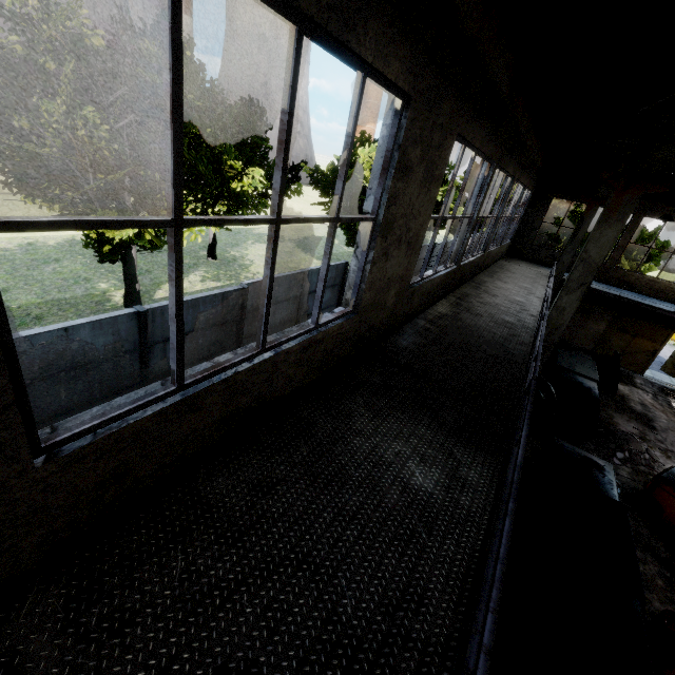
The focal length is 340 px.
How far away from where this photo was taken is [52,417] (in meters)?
6.51

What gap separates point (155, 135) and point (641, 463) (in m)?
19.1

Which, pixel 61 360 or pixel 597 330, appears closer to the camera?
pixel 61 360

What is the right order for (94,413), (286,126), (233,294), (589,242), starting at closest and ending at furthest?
(94,413)
(286,126)
(589,242)
(233,294)

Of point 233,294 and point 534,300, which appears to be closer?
point 233,294

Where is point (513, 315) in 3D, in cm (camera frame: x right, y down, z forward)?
(496, -61, 953)

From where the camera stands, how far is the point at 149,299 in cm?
1565

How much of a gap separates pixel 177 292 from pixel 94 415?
1022mm

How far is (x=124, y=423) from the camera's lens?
7.58 feet

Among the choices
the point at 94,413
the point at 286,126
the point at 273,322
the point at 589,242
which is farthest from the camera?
the point at 273,322

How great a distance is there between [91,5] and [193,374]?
74.4 meters

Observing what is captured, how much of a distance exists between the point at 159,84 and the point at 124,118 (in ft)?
8.74

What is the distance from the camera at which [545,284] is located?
1465cm

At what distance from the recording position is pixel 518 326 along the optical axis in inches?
346

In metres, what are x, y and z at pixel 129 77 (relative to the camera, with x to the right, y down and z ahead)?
(-6.19, -7.73, 10.03)

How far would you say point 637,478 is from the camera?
35.2ft

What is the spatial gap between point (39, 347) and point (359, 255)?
18.6 feet

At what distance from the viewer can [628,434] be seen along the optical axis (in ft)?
39.9

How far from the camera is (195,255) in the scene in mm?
22391

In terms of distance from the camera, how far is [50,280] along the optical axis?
15328mm

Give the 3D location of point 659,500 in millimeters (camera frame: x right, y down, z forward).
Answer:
(8622, 4360, 9031)

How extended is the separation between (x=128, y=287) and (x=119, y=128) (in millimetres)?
5757

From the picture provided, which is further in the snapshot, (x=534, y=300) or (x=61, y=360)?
(x=534, y=300)
